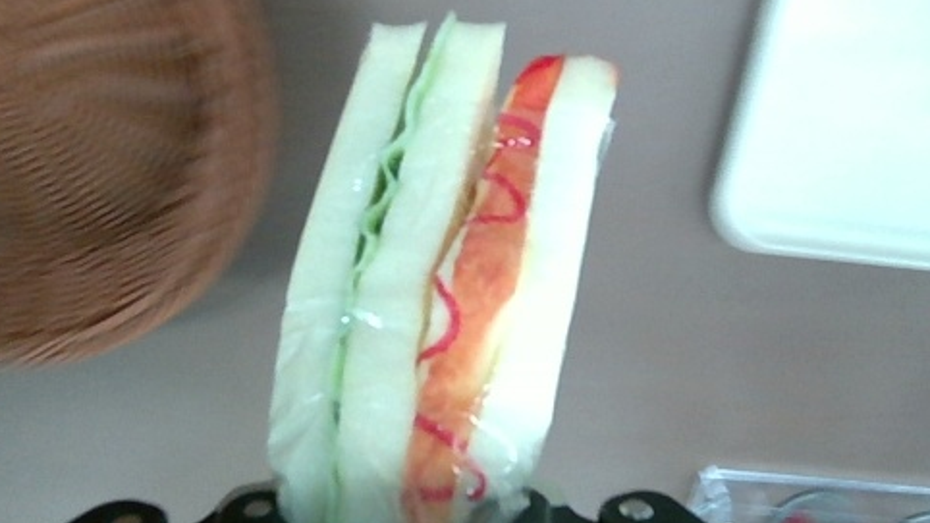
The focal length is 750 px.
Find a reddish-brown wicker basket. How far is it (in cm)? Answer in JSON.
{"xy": [82, 107], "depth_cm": 36.6}
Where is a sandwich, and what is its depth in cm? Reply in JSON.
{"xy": [437, 261], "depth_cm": 12.0}
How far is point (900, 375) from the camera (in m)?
0.464
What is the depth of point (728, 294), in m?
0.437
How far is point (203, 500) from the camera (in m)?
0.481
